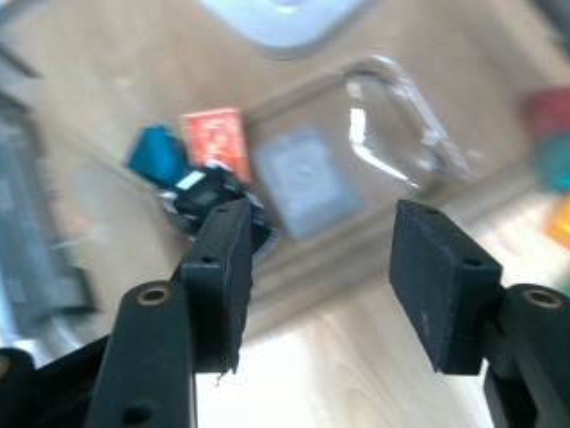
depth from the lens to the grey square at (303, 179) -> Its depth is about 26cm.
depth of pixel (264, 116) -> Its depth is about 28cm.
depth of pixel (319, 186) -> Its depth is about 26cm.
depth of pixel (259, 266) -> Its depth is about 25cm.
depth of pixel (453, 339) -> Its depth is about 8cm.
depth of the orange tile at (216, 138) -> Its depth is about 24cm.
